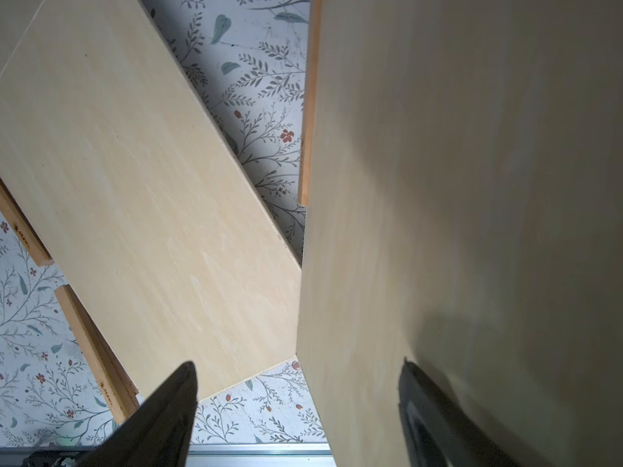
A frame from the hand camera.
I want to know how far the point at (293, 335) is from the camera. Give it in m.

approx. 0.278 metres

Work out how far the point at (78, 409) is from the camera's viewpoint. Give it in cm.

approx. 43.5 centimetres

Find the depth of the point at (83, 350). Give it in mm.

approx. 343 millimetres

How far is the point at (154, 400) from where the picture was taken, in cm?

approx. 7.0 centimetres

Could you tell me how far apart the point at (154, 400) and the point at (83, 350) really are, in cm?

approx. 39.5 centimetres

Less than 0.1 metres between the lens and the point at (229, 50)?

no

